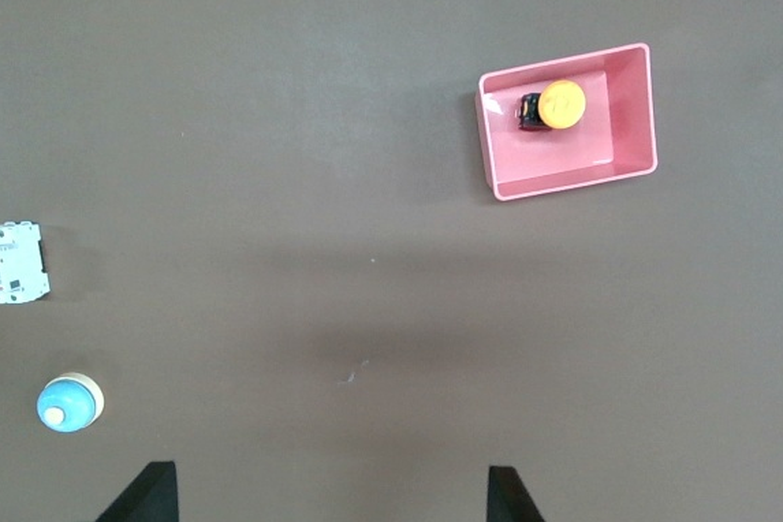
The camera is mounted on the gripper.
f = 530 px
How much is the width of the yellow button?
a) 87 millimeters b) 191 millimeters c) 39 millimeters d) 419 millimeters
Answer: c
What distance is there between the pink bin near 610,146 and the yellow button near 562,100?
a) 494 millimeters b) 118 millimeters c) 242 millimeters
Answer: b
